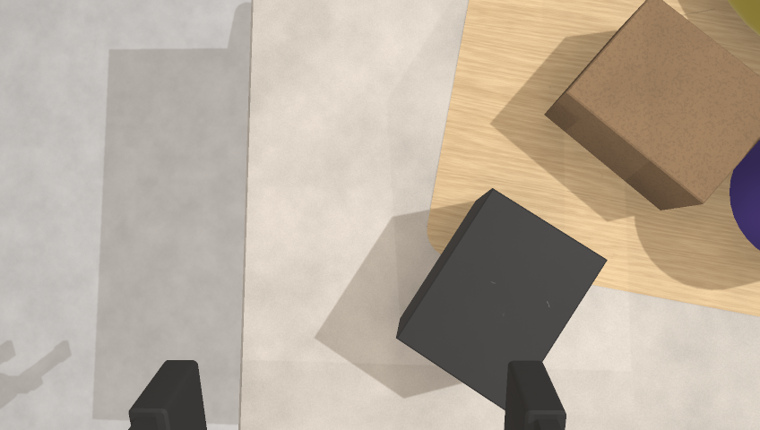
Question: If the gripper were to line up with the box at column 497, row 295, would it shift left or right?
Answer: right

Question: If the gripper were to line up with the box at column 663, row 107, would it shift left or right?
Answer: right

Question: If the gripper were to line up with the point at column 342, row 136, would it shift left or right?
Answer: left

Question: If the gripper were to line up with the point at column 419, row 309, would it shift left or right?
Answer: right

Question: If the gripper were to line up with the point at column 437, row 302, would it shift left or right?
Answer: right

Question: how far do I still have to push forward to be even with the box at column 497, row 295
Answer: Approx. 5.6 inches.

